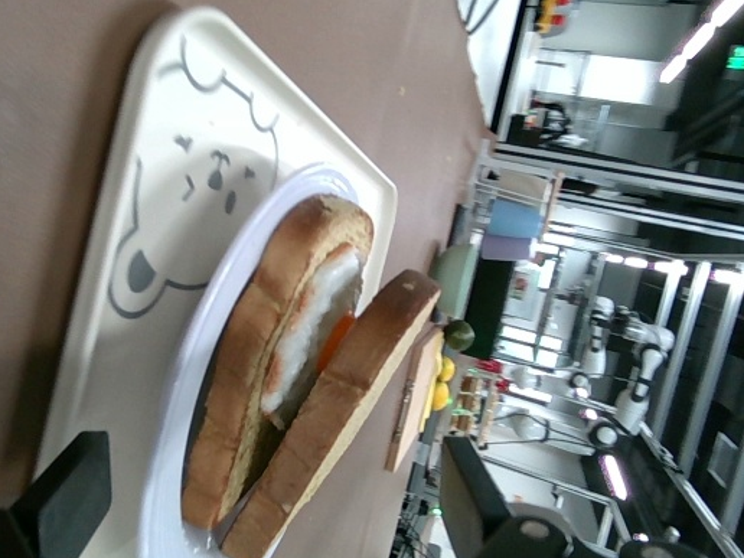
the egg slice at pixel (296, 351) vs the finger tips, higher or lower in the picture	Higher.
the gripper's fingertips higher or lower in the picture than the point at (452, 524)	Higher.
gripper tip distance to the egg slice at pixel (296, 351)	6.9 cm.
